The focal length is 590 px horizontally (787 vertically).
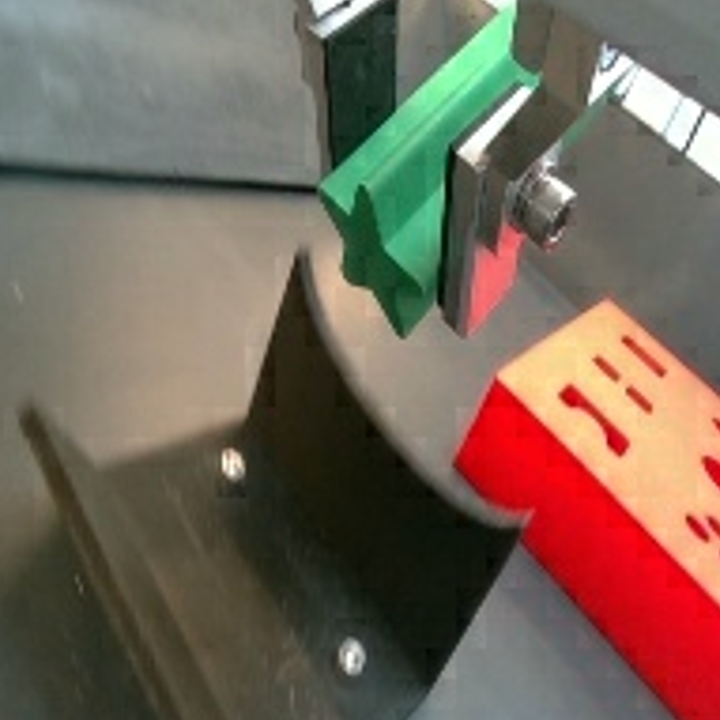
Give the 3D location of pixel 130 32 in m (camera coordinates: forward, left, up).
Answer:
(0.375, 0.146, 0.156)

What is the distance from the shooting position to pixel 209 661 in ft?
0.625

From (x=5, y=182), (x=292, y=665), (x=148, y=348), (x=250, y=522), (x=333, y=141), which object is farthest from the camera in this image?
(x=5, y=182)

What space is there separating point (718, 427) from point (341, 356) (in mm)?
326

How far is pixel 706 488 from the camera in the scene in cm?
32.8

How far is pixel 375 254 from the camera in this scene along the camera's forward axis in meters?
0.134

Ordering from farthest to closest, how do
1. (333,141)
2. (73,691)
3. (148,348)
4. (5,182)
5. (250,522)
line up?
1. (5,182)
2. (148,348)
3. (250,522)
4. (73,691)
5. (333,141)

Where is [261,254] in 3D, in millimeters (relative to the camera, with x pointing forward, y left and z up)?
(385, 63, 52)

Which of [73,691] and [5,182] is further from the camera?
[5,182]

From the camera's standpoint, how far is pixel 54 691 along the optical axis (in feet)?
0.571

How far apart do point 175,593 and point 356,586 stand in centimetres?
7.0

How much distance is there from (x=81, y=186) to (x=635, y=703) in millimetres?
359

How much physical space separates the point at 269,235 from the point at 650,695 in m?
0.303

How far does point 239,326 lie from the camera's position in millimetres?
325

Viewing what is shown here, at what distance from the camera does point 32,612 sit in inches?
7.30

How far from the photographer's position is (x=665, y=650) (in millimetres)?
275

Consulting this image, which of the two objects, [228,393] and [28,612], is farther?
[228,393]

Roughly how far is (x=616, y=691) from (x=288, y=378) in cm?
18.8

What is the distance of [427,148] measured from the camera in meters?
0.136

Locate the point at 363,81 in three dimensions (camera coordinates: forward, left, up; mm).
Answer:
(137, -1, 49)

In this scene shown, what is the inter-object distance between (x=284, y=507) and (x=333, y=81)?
0.491ft

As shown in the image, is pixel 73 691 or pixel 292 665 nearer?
pixel 73 691

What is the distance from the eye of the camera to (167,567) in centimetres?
20.6
